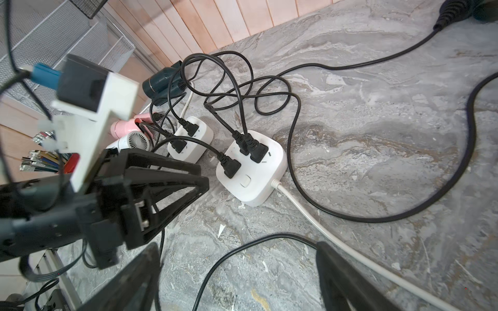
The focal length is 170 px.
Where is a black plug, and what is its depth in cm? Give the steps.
Location: (230, 164)
Opposite edges: (218, 157), (236, 171)
Apparent size = √((236 − 218)² + (171 − 157)²) = 23 px
Actual size ≈ 3.5 cm
Depth = focal length × actual size / apparent size = 170 × 3.5 / 23 = 25.9 cm
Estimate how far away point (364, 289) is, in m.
0.065
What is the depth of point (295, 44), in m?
0.388
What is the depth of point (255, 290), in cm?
21.3
